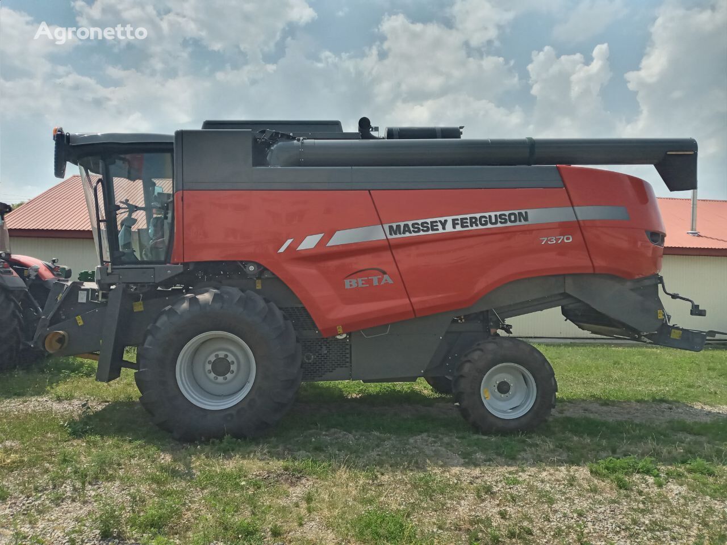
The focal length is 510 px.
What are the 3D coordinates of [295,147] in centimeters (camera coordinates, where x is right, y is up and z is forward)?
(-74, 136, 553)

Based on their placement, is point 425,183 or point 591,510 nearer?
point 591,510

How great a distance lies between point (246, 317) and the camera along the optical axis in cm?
506

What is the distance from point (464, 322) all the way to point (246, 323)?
2.50 meters

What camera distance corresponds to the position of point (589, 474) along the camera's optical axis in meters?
4.42

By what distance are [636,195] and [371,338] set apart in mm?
3553

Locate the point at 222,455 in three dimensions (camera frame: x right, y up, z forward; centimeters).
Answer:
(-129, -168, 465)

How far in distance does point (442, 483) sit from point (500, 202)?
119 inches

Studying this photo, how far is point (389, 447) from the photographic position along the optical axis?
4914 millimetres

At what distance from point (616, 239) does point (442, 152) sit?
2217mm

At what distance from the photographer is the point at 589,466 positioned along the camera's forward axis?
4.54 m

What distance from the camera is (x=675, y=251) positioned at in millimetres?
15852

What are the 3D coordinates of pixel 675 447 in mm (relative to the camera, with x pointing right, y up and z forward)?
(3149, -1762, 5105)

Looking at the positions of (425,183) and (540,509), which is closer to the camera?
(540,509)

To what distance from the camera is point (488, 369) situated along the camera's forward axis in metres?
5.42

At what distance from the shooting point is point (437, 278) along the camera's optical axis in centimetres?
550

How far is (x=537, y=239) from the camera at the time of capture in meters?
5.62

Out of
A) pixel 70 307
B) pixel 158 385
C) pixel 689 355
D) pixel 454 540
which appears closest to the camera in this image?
pixel 454 540

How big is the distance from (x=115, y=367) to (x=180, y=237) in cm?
157

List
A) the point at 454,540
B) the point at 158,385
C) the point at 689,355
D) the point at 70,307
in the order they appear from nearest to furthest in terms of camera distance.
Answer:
the point at 454,540 → the point at 158,385 → the point at 70,307 → the point at 689,355

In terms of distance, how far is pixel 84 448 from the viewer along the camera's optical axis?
4648 mm

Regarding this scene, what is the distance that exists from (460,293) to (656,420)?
10.4ft
